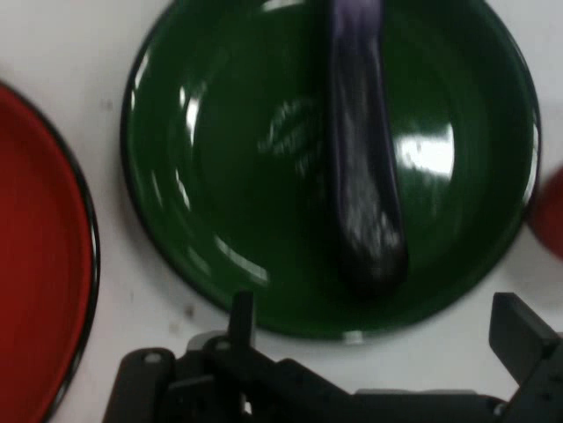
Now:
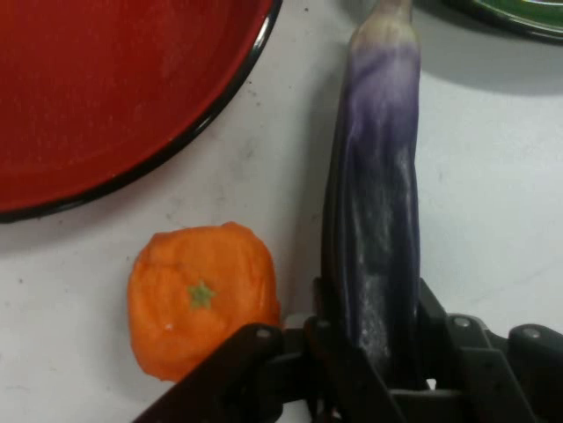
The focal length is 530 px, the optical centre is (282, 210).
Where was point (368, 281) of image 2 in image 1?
out of view
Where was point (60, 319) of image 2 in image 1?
out of view
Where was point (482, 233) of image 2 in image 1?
out of view
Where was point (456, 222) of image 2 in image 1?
out of view
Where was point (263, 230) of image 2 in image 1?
out of view
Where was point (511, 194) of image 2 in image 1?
out of view
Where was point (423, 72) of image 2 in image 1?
hidden
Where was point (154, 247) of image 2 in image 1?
out of view
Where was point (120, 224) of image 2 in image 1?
out of view
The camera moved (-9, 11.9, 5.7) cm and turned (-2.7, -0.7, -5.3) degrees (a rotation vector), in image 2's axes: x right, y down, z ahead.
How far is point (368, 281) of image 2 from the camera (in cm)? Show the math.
Same point in image 1: out of view, so can't triangulate
Depth: about 15.6 cm
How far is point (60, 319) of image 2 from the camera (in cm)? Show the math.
Same point in image 1: out of view, so can't triangulate
Depth: about 22.5 cm
